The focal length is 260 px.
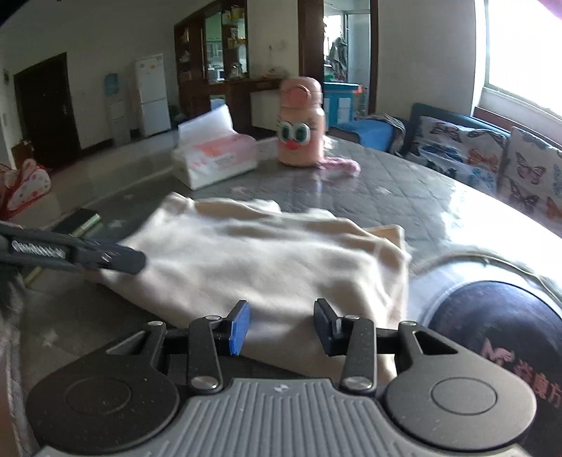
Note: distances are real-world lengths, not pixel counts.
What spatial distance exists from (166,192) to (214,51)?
446.4cm

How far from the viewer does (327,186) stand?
0.374m

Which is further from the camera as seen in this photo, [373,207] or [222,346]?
[373,207]

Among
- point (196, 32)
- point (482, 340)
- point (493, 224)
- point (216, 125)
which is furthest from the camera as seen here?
point (196, 32)

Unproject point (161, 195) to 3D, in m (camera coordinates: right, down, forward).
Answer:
(-0.183, -0.075, 0.368)

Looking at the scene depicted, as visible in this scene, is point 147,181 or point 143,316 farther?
point 147,181

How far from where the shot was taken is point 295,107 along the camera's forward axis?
1.232 feet

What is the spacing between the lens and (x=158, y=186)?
0.395 m

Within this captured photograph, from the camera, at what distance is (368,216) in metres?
0.307

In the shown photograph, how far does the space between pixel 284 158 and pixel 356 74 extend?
4050 mm

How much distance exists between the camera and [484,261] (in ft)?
0.777

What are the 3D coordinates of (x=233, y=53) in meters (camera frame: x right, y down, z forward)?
(-0.636, -2.578, 2.807)

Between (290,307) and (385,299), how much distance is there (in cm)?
7.2

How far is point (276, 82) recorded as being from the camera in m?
2.269

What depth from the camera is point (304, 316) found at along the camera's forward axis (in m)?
0.165

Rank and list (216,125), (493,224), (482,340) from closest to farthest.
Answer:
(482,340) < (493,224) < (216,125)

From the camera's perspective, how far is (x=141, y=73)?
3.093 metres

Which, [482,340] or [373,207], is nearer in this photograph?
[482,340]

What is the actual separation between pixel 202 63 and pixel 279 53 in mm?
2049

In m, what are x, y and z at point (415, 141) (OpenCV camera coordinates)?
(0.869, -0.663, 1.438)

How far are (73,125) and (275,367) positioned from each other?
16.507ft

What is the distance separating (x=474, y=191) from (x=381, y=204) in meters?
0.238

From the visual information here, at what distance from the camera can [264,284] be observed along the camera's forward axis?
190 millimetres
